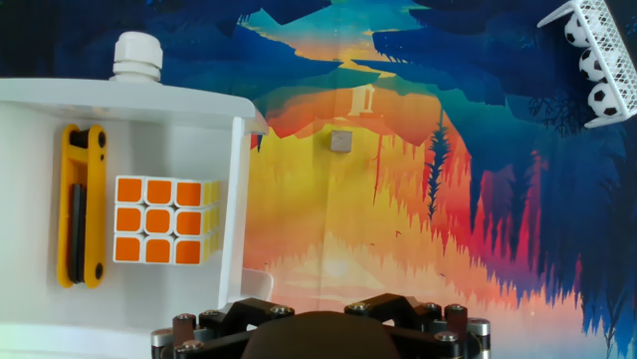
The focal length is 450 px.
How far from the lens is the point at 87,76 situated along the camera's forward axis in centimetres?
45.1

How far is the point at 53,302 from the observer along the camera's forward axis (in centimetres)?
33.9

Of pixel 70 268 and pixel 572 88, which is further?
pixel 572 88

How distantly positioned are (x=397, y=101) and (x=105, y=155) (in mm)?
275

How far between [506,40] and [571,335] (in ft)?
1.006

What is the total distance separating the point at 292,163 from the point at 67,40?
0.838ft

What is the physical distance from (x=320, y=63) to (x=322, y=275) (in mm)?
216

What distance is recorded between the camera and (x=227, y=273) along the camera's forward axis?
0.275m

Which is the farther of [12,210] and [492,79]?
[492,79]

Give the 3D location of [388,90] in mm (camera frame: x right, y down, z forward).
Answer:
(68, -98, 458)

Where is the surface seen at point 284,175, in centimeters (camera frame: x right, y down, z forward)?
(-3.9, -1.1, 45.7)

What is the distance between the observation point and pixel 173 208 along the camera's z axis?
0.296 meters

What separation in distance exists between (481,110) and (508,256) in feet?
0.497

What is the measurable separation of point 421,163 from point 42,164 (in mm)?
333

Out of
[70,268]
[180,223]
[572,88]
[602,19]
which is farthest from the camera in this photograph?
[572,88]

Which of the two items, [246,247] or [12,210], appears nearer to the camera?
[12,210]

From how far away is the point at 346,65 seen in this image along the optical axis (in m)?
0.457

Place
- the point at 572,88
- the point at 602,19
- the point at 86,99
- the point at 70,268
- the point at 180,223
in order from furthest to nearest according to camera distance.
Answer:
the point at 572,88, the point at 602,19, the point at 70,268, the point at 180,223, the point at 86,99

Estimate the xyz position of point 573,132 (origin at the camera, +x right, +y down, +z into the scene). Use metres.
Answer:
(0.255, -0.055, 0.458)

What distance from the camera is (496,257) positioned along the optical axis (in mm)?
461

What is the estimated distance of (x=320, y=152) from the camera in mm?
457

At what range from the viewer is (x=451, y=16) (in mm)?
456

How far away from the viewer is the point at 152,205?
0.969 ft
